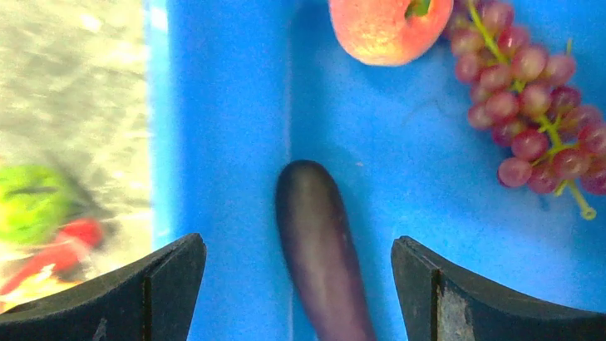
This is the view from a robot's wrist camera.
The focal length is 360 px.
In the camera's view, shifting the gripper which way, left or right, would widen the sideways gap to the green ball?
(a) left
(b) right
b

If the gripper sweeps from the far right of the camera view to the far left, does it pass the green ball before or after passing its current position?
(a) after
(b) before
a

Suppose you tipped the photo onto its side so its top edge faced right. Which of the peach or the green ball would sit nearer the right edge?
(a) the peach
(b) the green ball
a

